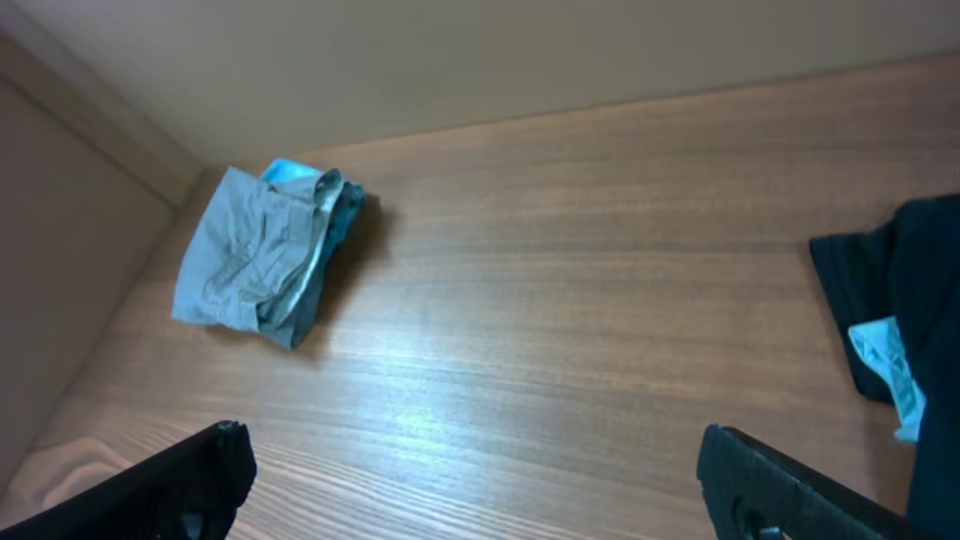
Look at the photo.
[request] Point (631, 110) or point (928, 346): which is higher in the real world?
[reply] point (928, 346)
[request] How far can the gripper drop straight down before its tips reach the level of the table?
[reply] 36.6 cm
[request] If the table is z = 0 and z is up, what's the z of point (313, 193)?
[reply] 10.2 cm
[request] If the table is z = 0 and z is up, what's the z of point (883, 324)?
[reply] 2.1 cm
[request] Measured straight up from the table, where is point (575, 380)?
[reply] 0.0 cm
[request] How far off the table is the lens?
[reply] 45.6 cm
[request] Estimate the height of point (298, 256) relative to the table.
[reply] 6.8 cm
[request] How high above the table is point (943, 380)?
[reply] 2.5 cm
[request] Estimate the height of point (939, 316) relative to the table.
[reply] 2.5 cm
